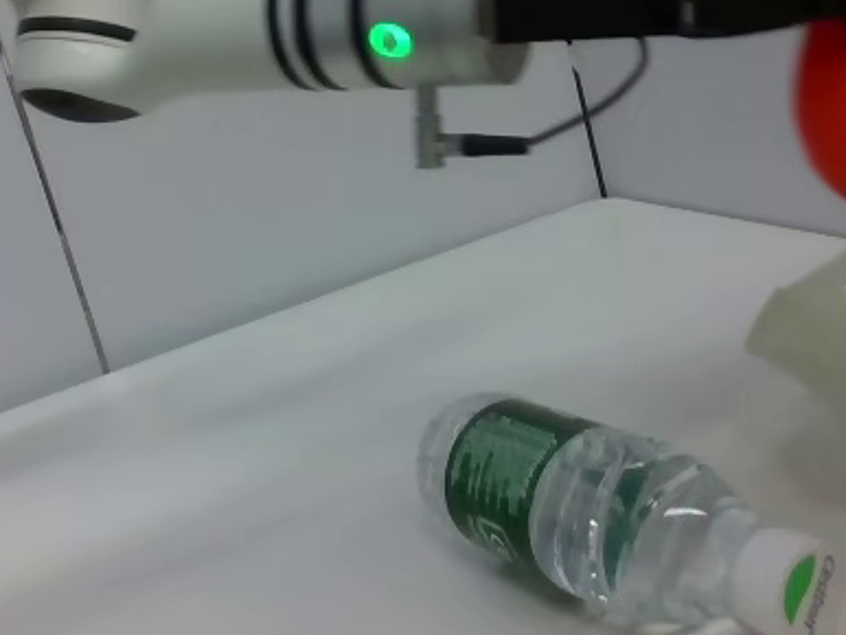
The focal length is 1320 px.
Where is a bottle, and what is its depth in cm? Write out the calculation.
Position in the image: (619, 520)
Opposite edges: (588, 605), (667, 447)
Size in pixels = √((667 − 588)² + (605 − 447)²) = 177 px
Actual size ≈ 6.0 cm
Distance = focal length × actual size ÷ size in pixels = 1320 × 6.0 ÷ 177 = 44.7 cm
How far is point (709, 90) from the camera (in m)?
0.866
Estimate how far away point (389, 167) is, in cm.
97.4
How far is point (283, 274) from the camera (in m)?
0.957
